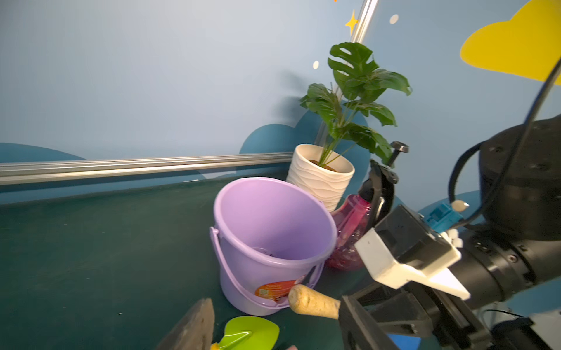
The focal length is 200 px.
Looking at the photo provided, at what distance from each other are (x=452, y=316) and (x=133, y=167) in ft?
1.967

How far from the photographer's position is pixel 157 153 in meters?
0.540

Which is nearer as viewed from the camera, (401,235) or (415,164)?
(401,235)

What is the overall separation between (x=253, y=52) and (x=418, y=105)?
0.497 metres

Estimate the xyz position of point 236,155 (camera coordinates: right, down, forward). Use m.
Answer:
(-0.135, -0.107, 0.651)

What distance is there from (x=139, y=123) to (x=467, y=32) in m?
0.830

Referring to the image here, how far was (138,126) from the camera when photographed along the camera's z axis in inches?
18.91

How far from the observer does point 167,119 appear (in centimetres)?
50.9

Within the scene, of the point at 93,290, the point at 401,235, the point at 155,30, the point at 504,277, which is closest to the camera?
the point at 401,235

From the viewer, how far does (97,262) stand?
1.143ft

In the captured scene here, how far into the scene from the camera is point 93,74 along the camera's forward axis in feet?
1.273

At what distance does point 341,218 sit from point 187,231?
1.163 ft

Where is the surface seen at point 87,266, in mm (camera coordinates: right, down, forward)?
(-329, 124, 340)

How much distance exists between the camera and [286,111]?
0.701 metres

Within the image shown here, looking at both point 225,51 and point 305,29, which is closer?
point 225,51

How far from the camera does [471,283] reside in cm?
16.9

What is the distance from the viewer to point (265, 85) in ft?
1.977

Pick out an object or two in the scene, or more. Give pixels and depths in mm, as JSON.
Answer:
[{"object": "leafy green plant", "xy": [364, 78], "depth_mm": 501}, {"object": "blue wall", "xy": [151, 75], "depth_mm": 440}]
